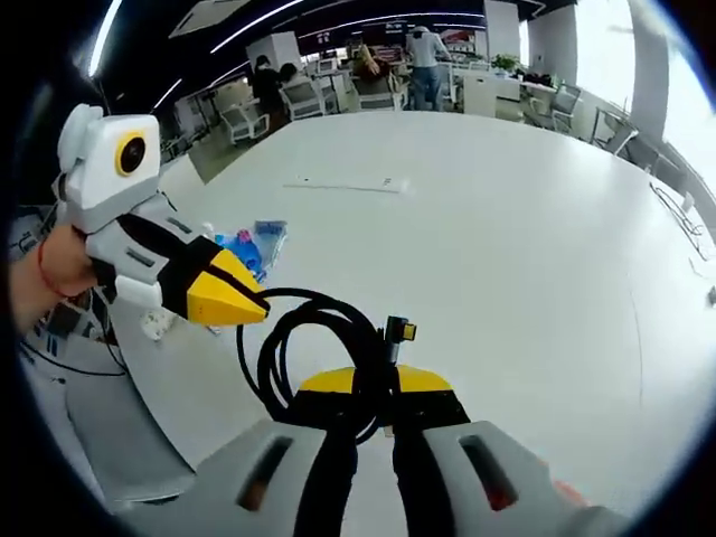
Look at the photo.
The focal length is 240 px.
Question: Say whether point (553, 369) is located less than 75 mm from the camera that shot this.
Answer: no

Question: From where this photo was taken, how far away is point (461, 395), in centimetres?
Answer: 19.6 cm

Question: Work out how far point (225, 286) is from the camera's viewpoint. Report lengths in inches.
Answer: 4.5 in

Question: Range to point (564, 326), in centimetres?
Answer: 21.2 cm

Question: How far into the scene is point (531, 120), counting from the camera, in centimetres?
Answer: 176.9 cm

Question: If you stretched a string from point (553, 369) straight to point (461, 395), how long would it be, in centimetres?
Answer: 11.5 cm

